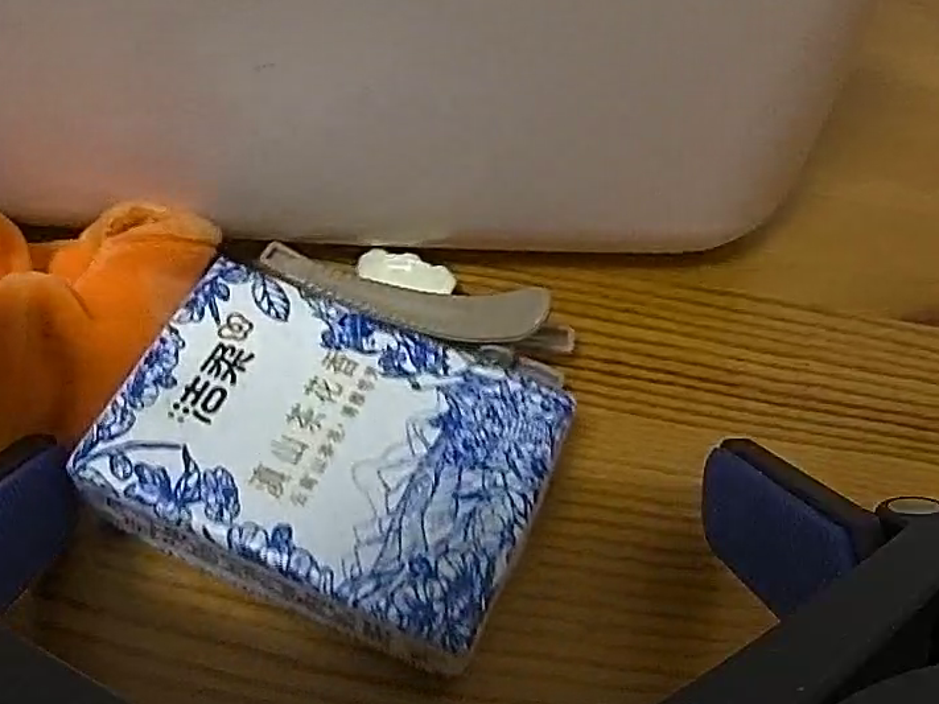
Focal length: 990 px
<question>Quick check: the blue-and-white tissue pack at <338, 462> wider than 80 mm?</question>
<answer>No.</answer>
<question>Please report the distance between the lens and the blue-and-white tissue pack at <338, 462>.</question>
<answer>141 mm.</answer>
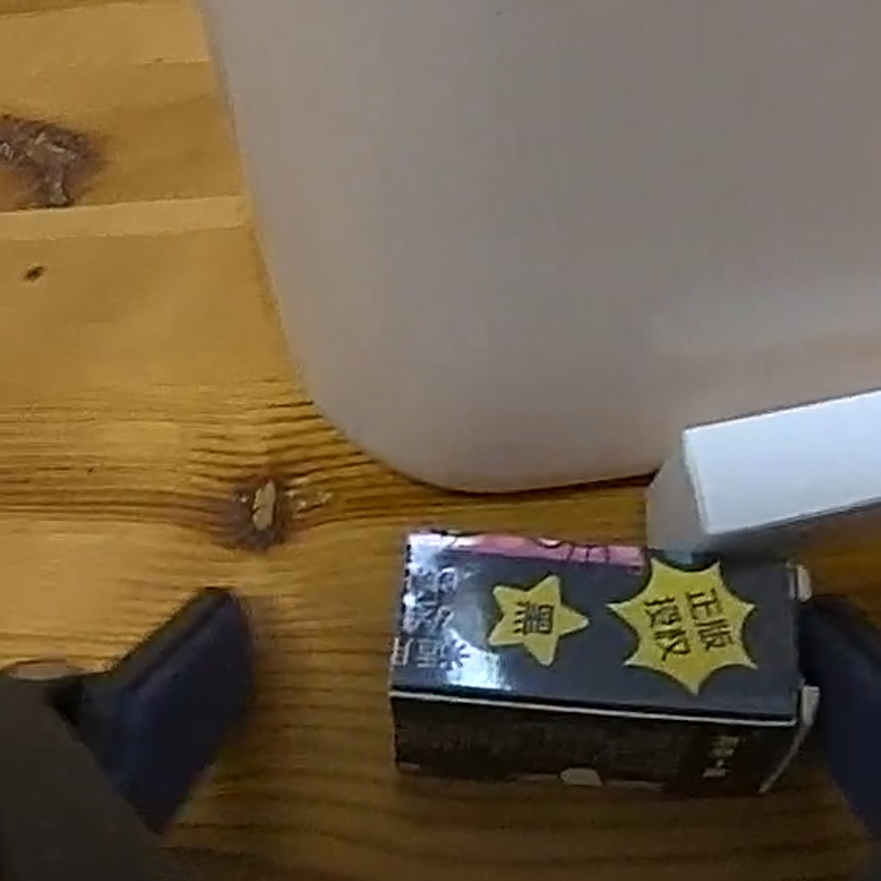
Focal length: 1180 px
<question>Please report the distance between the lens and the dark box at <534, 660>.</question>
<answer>140 mm.</answer>
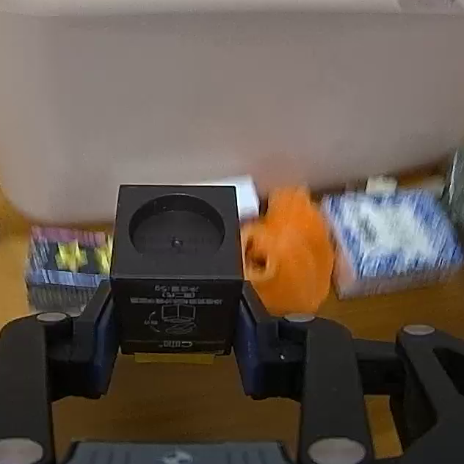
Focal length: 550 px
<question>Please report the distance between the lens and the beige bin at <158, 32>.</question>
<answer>183 mm.</answer>
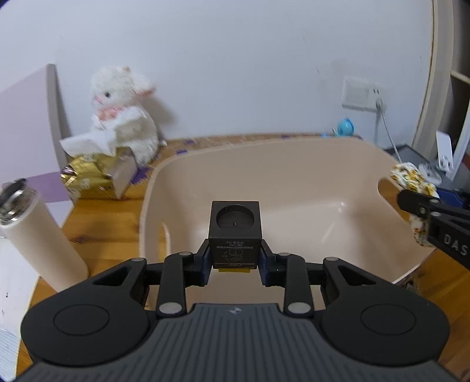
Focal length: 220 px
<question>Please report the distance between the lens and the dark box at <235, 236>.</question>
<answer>126 mm.</answer>
